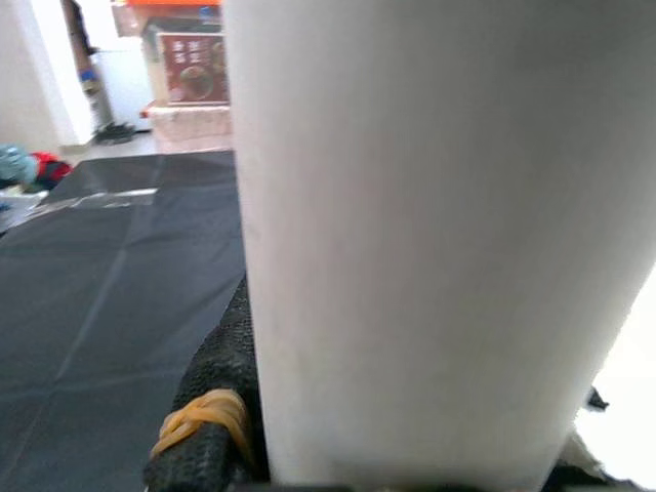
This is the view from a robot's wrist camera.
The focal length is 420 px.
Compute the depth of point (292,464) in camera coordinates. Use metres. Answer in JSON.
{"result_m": 0.066}
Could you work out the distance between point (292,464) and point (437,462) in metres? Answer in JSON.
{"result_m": 0.023}
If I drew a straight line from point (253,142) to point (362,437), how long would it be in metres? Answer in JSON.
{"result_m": 0.046}
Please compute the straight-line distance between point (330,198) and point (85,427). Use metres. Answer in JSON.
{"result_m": 0.279}
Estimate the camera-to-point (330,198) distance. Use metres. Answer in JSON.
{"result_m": 0.049}
